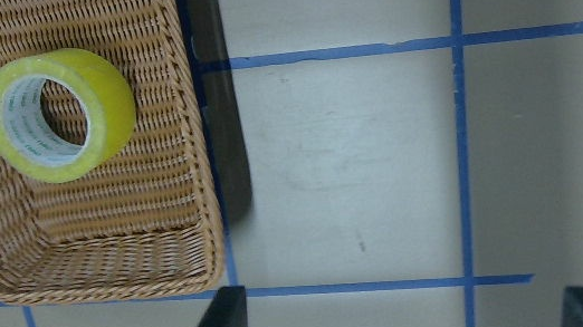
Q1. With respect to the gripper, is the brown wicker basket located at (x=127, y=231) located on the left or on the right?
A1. left

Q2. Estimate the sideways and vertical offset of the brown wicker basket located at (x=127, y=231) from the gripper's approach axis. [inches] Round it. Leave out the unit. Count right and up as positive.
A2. [-10, -4]

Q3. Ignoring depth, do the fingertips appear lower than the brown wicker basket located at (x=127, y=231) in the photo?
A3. yes

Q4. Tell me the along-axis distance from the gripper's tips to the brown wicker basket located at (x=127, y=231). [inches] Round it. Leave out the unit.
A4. 14

